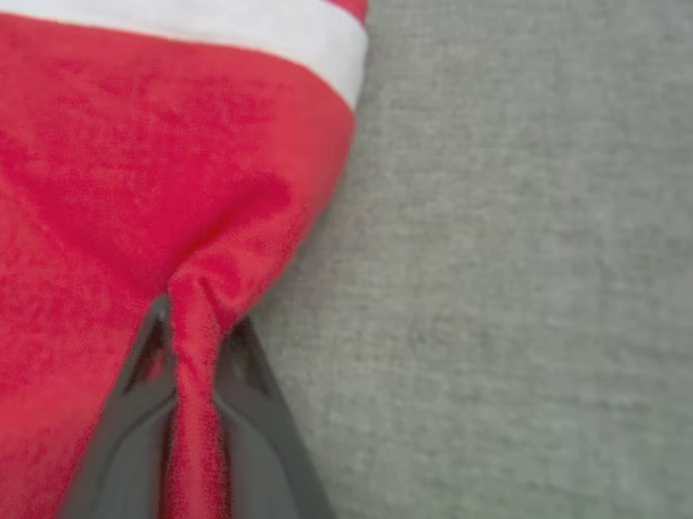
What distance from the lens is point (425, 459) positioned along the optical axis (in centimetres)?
7.8

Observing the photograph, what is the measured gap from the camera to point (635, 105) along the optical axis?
0.377ft

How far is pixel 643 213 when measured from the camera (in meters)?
0.101

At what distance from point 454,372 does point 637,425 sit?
0.075 feet

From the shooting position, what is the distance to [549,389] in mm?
84

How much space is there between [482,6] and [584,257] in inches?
2.62

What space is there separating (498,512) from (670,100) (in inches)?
3.23

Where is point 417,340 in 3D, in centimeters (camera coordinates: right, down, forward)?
(1.0, 1.2, 8.8)

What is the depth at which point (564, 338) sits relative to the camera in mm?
88

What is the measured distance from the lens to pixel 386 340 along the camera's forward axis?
3.47 inches

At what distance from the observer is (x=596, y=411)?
0.083 metres

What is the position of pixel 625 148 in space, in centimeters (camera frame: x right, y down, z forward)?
(4.6, -1.9, 10.9)

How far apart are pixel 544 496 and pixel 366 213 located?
0.163 ft

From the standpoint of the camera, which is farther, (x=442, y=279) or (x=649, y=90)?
(x=649, y=90)

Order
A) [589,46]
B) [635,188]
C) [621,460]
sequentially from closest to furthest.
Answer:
[621,460] → [635,188] → [589,46]

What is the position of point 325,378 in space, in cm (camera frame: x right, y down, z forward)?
(-0.3, 1.8, 8.5)

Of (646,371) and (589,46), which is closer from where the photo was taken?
(646,371)

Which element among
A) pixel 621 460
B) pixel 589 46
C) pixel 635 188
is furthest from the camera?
pixel 589 46

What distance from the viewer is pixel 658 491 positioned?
0.254ft

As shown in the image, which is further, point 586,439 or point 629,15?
point 629,15

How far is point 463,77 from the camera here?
4.71 inches

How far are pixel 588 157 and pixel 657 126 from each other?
0.014 metres
